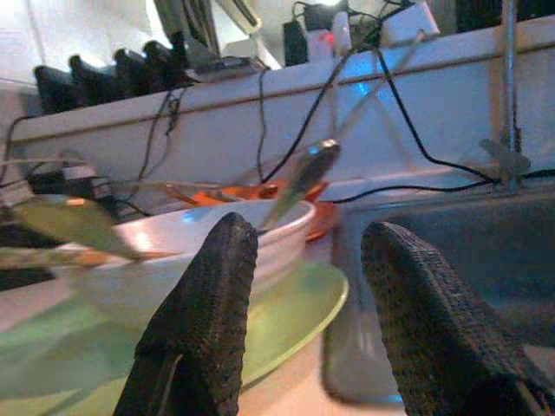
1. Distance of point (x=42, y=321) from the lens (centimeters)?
25.3
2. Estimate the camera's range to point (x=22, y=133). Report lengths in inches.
26.5
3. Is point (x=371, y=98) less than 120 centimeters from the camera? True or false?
true
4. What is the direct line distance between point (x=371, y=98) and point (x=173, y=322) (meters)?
0.551
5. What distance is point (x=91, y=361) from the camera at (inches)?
7.5
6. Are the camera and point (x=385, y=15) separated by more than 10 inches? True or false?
true
